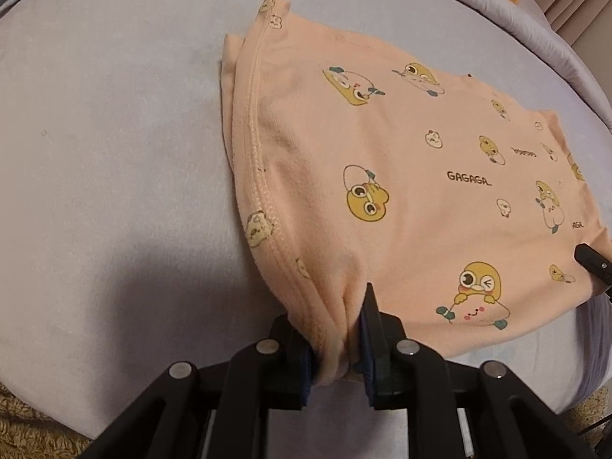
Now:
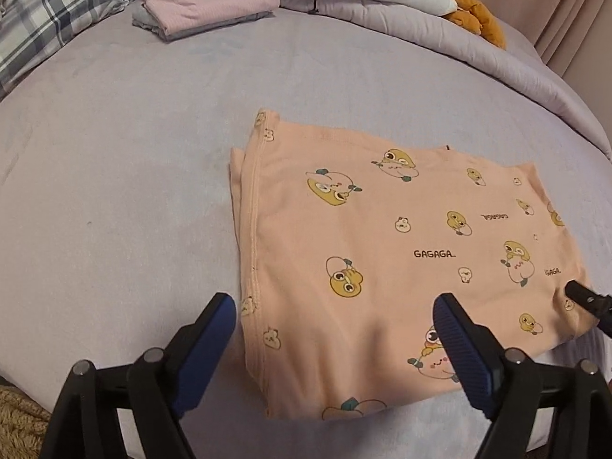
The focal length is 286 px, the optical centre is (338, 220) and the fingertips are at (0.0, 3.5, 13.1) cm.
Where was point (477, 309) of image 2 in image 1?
[512, 251]
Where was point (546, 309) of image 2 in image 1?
[573, 263]
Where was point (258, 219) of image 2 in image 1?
[260, 105]
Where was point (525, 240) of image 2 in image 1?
[553, 185]
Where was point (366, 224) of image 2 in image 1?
[393, 131]
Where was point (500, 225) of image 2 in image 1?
[529, 162]
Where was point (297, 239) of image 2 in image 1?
[310, 135]
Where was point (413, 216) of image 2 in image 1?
[444, 132]
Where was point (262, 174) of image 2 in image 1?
[266, 60]
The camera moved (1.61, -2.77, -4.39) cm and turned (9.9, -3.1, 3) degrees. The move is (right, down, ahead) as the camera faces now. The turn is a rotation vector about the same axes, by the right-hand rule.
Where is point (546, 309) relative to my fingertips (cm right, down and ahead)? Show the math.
In image 1: (573, 263)
Lens distortion: too large to triangulate
Depth by eye ~ 20.6 cm
Right of the camera ~ 19.6 cm
Down from the camera ~ 8.4 cm
Offset = (right, down, depth) - fingertips = (19.6, 8.4, 20.6) - (0.0, 3.5, 13.1) = (19.6, 4.9, 7.5) cm
Would closing now pinch that exact spot? no
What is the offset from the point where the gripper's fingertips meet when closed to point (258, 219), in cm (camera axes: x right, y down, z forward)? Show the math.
In image 1: (260, 105)
Lens distortion: too large to triangulate
Depth by eye ~ 17.5 cm
Right of the camera = (x - centre x) * depth / focal length = (258 - 338) * 17.5 / 286 = -4.9 cm
Down from the camera = (y - centre y) * depth / focal length = (219 - 220) * 17.5 / 286 = -0.1 cm
Offset = (right, down, depth) - fingertips = (-4.9, -0.1, 17.5) - (0.0, 3.5, 13.1) = (-4.9, -3.6, 4.4) cm
Would closing now pinch that exact spot? no
